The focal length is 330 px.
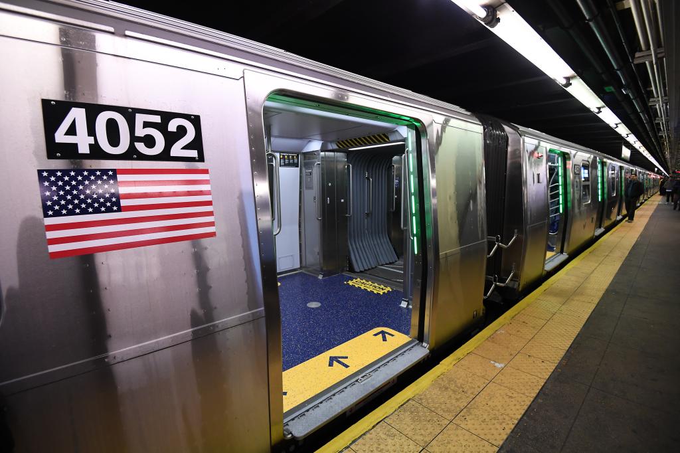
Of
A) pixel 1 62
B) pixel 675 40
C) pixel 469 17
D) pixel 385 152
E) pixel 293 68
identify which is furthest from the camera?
pixel 385 152

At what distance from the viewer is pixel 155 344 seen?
1.45 metres

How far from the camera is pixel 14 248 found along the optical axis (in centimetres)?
113

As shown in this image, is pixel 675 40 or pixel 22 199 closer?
pixel 22 199

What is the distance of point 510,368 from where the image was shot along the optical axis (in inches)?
116

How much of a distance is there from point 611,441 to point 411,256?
276 centimetres

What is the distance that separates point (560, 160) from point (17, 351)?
7.50 metres

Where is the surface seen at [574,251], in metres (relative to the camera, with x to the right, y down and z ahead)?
(5.25, 0.56, 7.36)

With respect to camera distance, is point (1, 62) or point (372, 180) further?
point (372, 180)

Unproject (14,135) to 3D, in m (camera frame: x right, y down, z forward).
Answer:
(-1.10, -0.31, 1.12)

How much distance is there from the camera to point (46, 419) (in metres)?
1.21

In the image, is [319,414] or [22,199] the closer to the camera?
[22,199]

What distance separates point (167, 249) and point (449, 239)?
2.50 metres

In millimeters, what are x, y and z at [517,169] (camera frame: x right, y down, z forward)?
(2369, -757, 4391)

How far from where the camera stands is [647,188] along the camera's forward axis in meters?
26.3

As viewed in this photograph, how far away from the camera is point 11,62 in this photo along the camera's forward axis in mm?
1108

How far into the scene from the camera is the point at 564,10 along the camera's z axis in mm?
2881

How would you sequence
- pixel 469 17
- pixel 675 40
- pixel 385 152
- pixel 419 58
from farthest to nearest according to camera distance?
pixel 385 152
pixel 419 58
pixel 469 17
pixel 675 40

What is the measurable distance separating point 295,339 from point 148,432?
219 cm

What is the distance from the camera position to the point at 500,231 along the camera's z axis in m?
4.40

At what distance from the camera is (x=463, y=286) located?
345 cm

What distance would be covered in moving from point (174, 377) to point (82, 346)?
40cm

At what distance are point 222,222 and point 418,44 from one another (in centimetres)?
375
